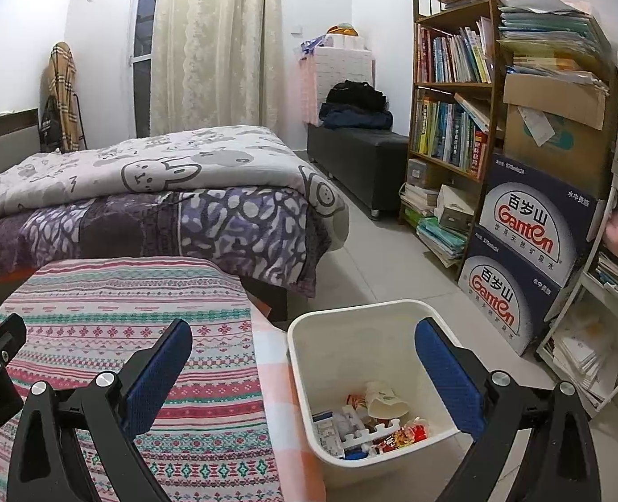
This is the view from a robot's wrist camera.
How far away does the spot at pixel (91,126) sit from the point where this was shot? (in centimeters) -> about 188.5 centimeters
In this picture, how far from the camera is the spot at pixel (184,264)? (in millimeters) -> about 475 millimeters
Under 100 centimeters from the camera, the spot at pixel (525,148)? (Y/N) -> Y
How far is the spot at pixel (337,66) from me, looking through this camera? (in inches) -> about 67.0 inches
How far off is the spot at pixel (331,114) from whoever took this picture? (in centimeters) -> about 165.7 centimeters
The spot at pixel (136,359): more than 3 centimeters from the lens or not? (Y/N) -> Y
